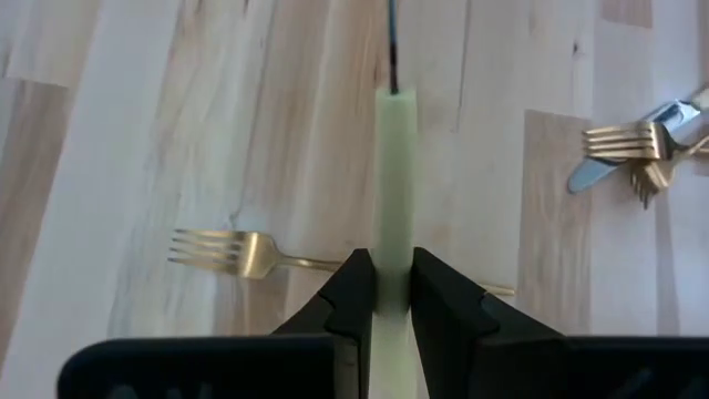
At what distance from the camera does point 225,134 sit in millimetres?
204

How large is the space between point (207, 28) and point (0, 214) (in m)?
0.148

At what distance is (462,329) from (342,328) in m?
0.022

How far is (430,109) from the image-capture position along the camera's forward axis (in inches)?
8.65

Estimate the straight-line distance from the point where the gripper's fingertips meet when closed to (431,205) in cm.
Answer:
10.8

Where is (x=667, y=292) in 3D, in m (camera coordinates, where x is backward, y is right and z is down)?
(-0.218, 0.190, 0.055)

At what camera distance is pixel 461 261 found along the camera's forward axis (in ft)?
0.680

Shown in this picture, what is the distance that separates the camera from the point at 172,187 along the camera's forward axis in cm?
19.6

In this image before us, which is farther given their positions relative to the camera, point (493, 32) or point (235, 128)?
point (493, 32)

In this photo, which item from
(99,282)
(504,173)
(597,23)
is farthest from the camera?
(597,23)

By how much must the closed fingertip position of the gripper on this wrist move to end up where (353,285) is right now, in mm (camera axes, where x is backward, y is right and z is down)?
(30, -11, -1)

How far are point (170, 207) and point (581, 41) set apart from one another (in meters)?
0.279

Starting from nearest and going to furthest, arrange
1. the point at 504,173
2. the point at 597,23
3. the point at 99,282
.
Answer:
the point at 99,282 → the point at 504,173 → the point at 597,23

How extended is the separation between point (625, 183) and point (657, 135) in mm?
35

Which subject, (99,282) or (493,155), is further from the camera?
(493,155)

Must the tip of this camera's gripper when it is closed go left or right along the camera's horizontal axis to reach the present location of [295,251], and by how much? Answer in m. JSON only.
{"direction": "left", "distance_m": 0.045}

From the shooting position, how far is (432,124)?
0.716 ft

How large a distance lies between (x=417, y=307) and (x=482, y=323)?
0.030 meters

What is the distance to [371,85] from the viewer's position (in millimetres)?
218

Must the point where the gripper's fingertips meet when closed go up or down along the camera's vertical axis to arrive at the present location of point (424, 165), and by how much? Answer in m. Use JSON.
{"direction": "up", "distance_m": 0.041}

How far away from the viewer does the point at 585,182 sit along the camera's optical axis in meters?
0.223

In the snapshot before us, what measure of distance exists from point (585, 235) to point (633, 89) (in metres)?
0.108

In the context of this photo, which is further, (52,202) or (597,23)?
(597,23)

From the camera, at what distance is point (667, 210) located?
0.743ft

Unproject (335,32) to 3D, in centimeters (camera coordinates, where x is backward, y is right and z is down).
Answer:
(-22.1, -1.4, -10.5)

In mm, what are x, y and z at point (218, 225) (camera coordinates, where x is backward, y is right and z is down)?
(-196, -76, 12)

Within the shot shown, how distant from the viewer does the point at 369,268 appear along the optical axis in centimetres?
9.0
